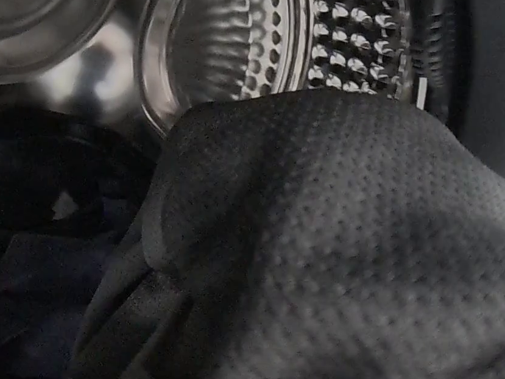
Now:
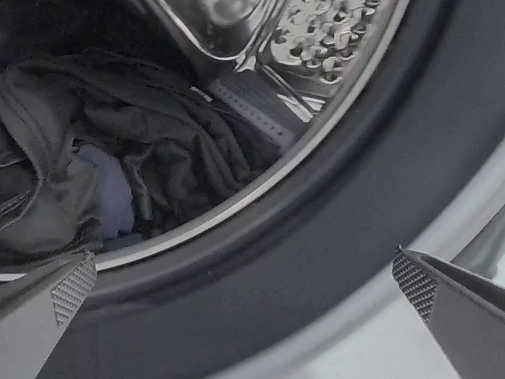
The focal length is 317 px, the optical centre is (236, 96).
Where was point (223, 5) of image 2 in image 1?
hidden
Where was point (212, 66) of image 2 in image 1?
hidden
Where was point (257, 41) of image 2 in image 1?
hidden
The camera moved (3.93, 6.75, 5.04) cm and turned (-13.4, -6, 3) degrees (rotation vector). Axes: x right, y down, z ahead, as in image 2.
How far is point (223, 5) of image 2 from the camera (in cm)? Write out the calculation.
Same point in image 1: hidden, so can't triangulate
Depth by eye ≈ 35.2 cm
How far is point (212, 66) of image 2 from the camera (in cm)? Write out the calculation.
Same point in image 1: hidden, so can't triangulate
Depth by eye ≈ 37.4 cm
